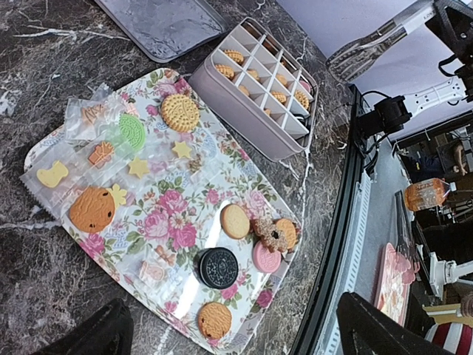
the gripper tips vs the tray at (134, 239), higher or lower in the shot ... lower
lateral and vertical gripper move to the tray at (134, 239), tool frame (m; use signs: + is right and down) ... -0.094, 0.056
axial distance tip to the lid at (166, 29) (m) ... 0.319
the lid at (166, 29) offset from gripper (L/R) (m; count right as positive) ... -0.098
